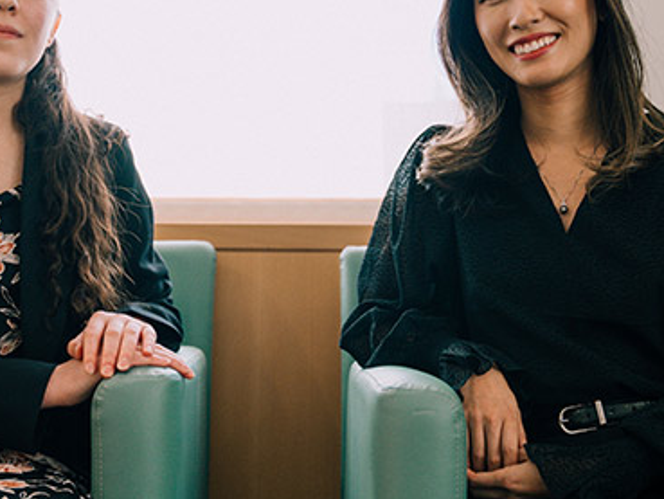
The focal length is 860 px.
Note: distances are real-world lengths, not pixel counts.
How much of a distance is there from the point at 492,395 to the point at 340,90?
1035 mm

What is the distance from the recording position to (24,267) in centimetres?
124

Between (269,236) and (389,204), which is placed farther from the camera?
(269,236)

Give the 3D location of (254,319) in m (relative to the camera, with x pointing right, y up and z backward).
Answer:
(-0.16, -0.14, -1.76)

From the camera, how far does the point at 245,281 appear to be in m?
1.77

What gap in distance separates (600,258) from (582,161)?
177 mm

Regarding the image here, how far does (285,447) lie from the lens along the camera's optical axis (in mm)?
1753

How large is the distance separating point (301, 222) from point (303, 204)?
7 centimetres

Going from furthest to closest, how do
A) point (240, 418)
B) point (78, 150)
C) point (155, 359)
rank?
point (240, 418), point (78, 150), point (155, 359)

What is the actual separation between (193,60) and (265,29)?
0.19 m

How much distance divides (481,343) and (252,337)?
647 millimetres

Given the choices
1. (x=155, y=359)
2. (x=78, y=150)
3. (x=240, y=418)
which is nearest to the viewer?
(x=155, y=359)

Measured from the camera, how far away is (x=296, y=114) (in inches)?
77.8

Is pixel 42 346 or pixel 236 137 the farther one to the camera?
pixel 236 137

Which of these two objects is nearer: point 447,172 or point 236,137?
point 447,172

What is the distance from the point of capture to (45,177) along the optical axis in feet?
4.26

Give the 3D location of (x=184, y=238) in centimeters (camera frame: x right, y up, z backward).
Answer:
(-31, 2, -178)

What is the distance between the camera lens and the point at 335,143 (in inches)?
77.5

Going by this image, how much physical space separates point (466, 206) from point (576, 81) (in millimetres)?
275

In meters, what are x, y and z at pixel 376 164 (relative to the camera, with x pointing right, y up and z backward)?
(0.10, 0.20, -1.97)

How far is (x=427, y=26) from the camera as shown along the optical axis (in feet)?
6.50

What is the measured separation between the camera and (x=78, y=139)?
1.36 m

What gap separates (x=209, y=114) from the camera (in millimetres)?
1989
